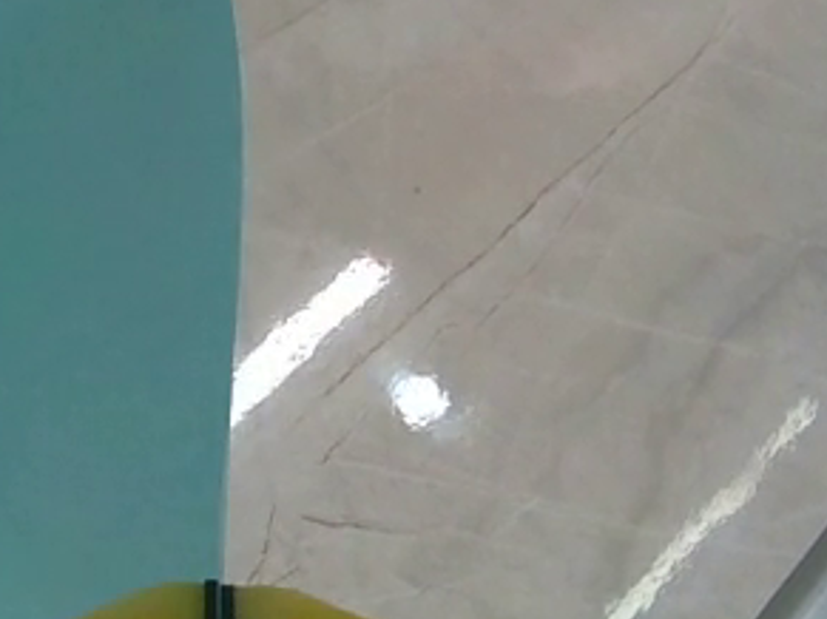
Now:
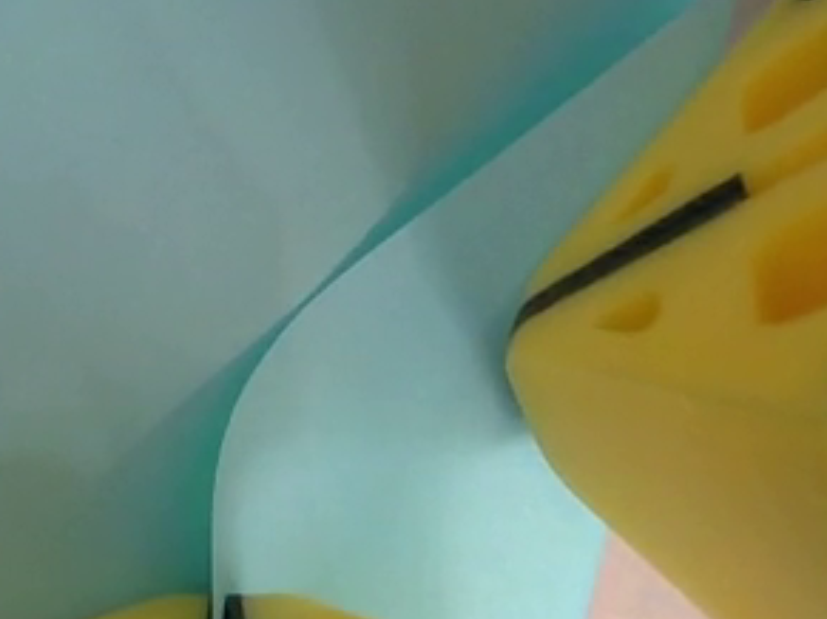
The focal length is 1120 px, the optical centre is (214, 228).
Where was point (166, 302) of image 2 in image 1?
out of view
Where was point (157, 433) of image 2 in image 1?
out of view
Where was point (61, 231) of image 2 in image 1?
out of view
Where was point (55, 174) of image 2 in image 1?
out of view
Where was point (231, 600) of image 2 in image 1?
on the gripper
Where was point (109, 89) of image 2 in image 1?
out of view
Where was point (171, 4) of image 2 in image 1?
out of view
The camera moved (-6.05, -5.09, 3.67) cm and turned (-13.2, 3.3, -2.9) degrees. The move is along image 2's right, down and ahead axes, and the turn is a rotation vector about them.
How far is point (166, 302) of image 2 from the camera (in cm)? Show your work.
Same point in image 1: out of view, so can't triangulate
Depth ≈ 8.4 cm
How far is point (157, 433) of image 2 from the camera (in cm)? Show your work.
Same point in image 1: out of view, so can't triangulate
Depth ≈ 8.6 cm
